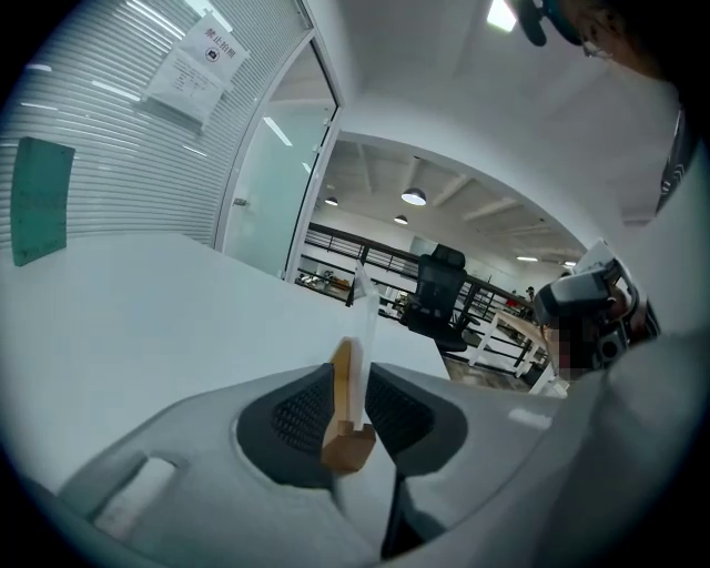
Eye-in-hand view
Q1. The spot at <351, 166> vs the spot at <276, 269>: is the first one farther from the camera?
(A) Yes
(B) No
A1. A

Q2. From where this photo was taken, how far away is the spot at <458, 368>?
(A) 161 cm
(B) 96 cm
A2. A

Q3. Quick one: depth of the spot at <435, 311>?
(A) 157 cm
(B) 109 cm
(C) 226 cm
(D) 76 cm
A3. A

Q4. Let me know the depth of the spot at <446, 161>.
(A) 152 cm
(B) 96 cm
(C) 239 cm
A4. A

